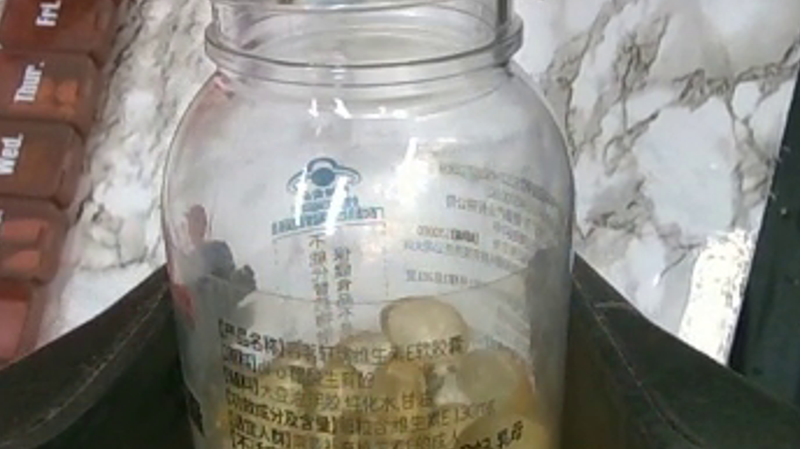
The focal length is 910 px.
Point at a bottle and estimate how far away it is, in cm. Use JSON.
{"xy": [368, 203], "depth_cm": 9.2}
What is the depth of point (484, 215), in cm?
9.6
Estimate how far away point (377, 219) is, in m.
0.093
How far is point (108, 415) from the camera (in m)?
0.091
